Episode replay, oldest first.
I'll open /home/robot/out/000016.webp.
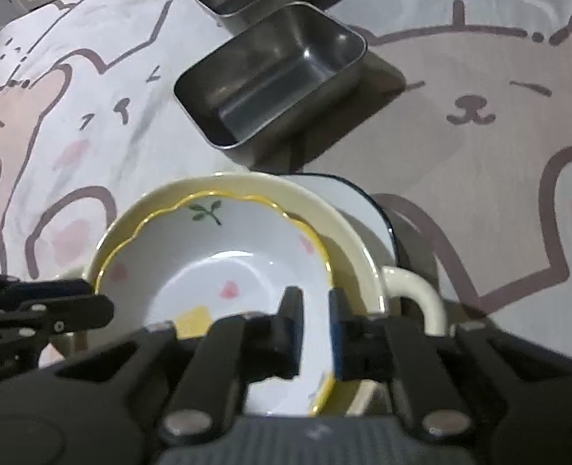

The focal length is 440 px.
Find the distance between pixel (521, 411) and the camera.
0.06 m
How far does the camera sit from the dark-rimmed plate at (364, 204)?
0.23 m
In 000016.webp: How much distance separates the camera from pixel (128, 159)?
0.37 m
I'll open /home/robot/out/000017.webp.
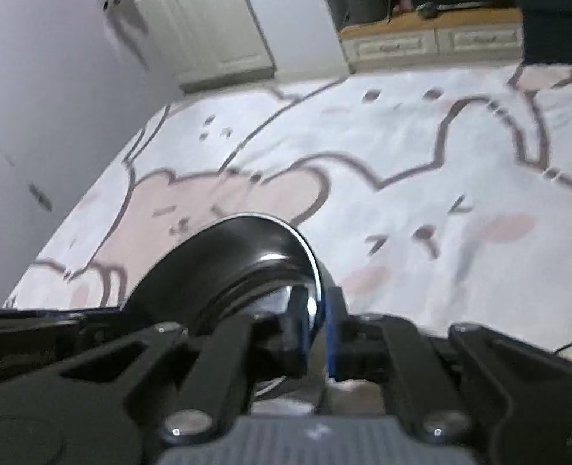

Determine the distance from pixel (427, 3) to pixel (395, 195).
1.86 m
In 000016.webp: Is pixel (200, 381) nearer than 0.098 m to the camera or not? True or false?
true
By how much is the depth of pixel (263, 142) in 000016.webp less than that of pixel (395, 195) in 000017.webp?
0.13 m
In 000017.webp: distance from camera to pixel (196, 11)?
2.29 m
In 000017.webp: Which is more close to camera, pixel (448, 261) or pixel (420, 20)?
pixel (448, 261)
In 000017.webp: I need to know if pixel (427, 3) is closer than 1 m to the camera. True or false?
false
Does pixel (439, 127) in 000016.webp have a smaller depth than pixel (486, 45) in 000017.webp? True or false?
true
